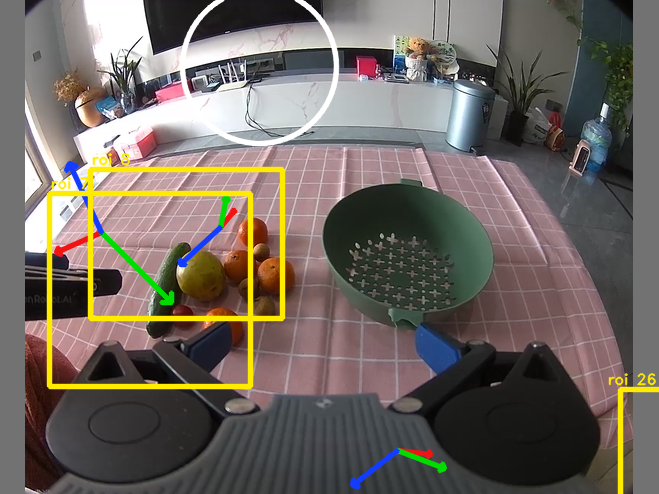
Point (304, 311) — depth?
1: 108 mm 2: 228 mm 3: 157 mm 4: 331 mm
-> 4
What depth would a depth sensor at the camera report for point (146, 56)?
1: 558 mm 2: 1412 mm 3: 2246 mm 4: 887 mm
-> 2
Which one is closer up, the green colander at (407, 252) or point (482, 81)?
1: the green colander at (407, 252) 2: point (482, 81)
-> 1
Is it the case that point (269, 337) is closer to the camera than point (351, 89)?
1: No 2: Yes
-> 2
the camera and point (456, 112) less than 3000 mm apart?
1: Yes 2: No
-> 1
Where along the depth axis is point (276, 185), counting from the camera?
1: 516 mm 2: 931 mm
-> 1
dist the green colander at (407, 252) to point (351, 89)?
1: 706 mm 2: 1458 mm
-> 2
